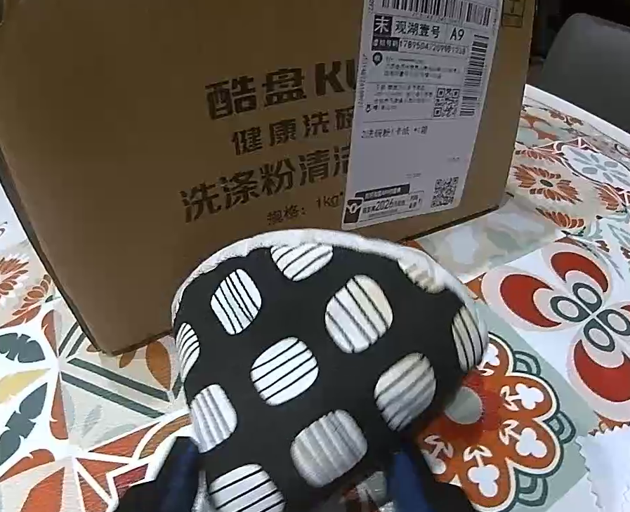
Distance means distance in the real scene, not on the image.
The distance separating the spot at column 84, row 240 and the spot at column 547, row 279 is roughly 0.20m.
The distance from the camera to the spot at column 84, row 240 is 0.13m.
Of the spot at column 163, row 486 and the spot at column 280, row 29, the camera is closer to the spot at column 163, row 486.
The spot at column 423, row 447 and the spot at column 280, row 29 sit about 0.14m from each other.
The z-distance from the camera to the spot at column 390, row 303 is 0.10m.
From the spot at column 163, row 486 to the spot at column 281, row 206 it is 0.11m.
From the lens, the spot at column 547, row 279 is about 0.19m away.
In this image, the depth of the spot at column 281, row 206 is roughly 0.16m.
